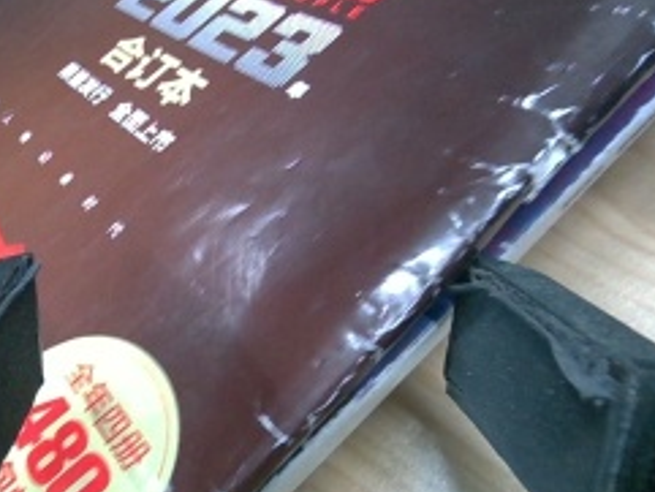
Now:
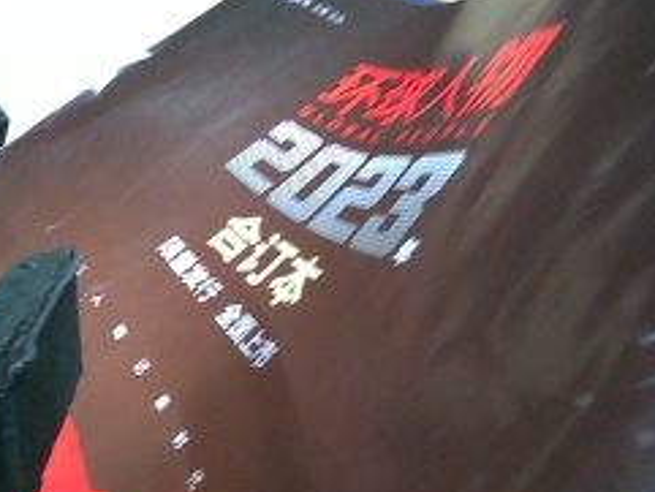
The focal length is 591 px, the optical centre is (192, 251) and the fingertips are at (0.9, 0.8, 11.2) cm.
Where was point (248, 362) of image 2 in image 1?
[147, 147]
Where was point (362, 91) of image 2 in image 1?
out of view
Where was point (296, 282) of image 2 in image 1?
[183, 87]
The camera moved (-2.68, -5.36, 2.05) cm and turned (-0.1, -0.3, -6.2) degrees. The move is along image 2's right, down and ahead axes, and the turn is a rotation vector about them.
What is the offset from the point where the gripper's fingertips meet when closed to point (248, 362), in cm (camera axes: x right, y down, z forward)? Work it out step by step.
Match in image 1: (147, 147)
Lens distortion: small
Corrected for the turn = (147, 147) rotated by (0.1, 0.3, 6.2) degrees = (162, 142)
Parallax in y = 142 - 362 = -220 px
Pixels from centre = 142 - 251 = -109 px
Depth = (focal length × move down - pixels from centre × move ahead) / parallax = (591 × (-5.36) - (-109) × 2.05) / (-220) = (-3167.76 - (-223.45)) / (-220) = -2944.31 / (-220) = 13.4 cm
Right of the camera = (x - centre x) × depth / focal length = (248 - 192) × 13.4 / 591 = 1.3 cm
Down from the camera = (y - centre y) × depth / focal length = (362 - 251) × 13.4 / 591 = 2.5 cm
Offset = (right, down, depth) - fingertips = (1.3, 2.5, 13.4) - (0.9, 0.8, 11.2) = (0.4, 1.7, 2.2) cm
If I closed now, would that point be between the fingertips? no
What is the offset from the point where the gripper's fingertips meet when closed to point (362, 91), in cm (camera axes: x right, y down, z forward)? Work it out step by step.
Match in image 1: out of view, so can't triangulate
Depth by eye ≈ 16.3 cm
Right of the camera = (x - centre x) × depth / focal length = (362 - 192) × 16.3 / 591 = 4.7 cm
Down from the camera = (y - centre y) × depth / focal length = (91 - 251) × 16.3 / 591 = -4.4 cm
Offset = (right, down, depth) - fingertips = (4.7, -4.4, 16.3) - (0.9, 0.8, 11.2) = (3.8, -5.2, 5.1) cm
If I closed now, would that point be between the fingertips? no
